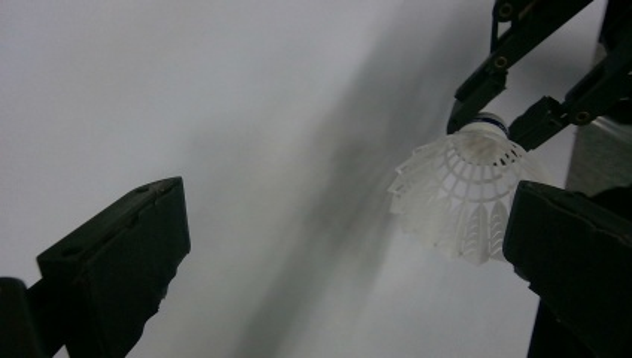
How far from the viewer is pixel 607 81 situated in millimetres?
139

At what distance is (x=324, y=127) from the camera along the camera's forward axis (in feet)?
0.810

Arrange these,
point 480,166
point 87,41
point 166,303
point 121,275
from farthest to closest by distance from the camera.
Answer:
1. point 87,41
2. point 166,303
3. point 480,166
4. point 121,275

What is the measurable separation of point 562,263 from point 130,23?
1.023 ft

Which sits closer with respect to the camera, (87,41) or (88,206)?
(88,206)

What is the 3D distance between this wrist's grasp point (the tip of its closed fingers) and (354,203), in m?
0.117

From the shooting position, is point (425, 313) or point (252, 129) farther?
point (252, 129)

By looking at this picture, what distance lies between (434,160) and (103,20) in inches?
10.78

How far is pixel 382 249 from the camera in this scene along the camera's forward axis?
0.721ft

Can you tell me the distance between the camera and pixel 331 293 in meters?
0.206

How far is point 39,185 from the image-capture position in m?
0.205

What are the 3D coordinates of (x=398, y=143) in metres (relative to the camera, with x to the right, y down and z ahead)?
(0.064, -0.027, 0.251)

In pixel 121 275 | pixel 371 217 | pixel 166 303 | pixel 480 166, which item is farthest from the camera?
pixel 371 217

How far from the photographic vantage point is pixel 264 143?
0.773 feet

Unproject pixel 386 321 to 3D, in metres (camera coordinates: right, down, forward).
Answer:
(0.045, 0.090, 0.204)

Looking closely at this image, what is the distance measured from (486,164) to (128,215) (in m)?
0.154

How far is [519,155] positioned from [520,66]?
0.681 feet

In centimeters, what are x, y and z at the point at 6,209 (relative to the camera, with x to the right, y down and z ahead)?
(-19.0, 1.9, 19.8)

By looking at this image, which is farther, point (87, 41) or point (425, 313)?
point (87, 41)

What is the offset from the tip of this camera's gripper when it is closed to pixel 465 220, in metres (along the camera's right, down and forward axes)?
(0.065, 0.013, 0.046)

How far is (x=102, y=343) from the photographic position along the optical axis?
0.058 m

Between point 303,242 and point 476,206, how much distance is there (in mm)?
107

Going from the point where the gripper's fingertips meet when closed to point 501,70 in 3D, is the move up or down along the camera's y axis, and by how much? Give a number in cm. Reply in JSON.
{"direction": "up", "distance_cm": 5.8}

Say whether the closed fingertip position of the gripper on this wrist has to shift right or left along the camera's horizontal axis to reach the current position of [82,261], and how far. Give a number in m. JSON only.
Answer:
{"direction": "left", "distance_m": 0.049}

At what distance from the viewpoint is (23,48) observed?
0.782 feet

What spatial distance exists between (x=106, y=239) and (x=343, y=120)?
0.209 metres

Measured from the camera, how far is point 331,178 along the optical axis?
0.764 ft
